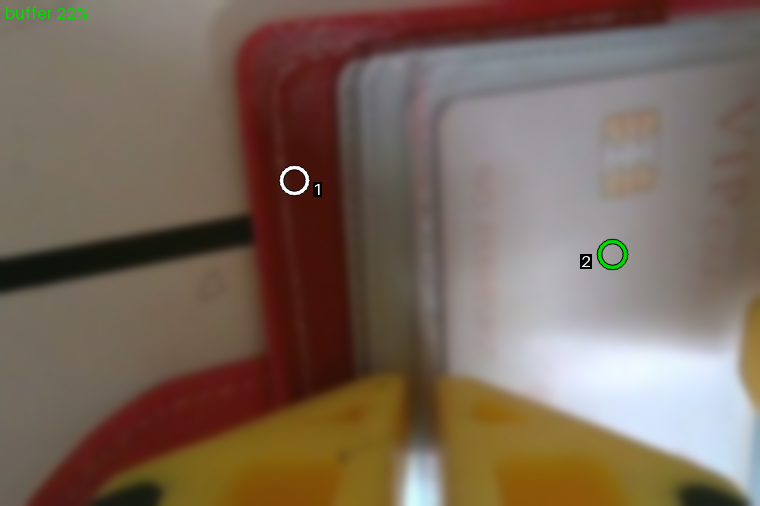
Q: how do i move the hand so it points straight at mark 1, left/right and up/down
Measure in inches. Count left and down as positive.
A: 0.6, -1.3
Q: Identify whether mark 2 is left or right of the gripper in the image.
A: right
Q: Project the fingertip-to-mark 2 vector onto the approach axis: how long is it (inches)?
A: 0.4
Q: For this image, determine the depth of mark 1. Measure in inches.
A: 3.2
